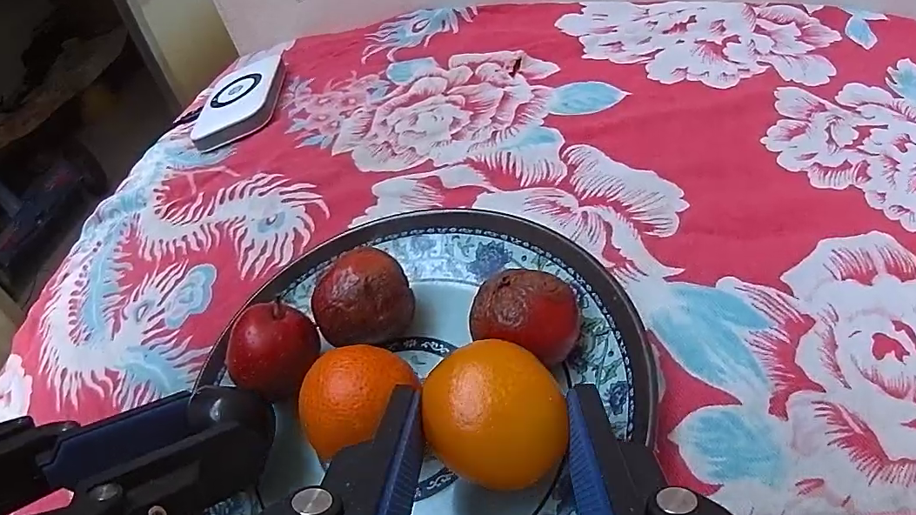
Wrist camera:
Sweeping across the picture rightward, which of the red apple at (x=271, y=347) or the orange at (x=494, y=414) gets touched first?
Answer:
The red apple.
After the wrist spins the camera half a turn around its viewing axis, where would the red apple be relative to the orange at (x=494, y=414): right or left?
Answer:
Right.
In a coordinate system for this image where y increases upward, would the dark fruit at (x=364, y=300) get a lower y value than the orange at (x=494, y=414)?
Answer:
No.
